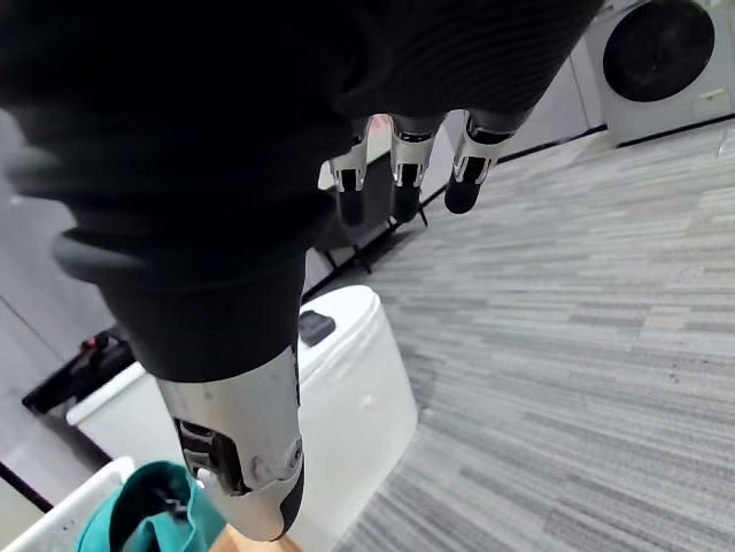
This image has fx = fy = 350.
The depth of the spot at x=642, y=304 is 941 millimeters.
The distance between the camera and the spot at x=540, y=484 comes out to 701 millimeters.
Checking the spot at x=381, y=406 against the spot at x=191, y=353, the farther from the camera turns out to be the spot at x=381, y=406.
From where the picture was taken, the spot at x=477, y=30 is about 50 millimeters away.
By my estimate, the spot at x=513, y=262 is 1497 millimeters from the camera.
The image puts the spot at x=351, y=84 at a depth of 54 millimeters.
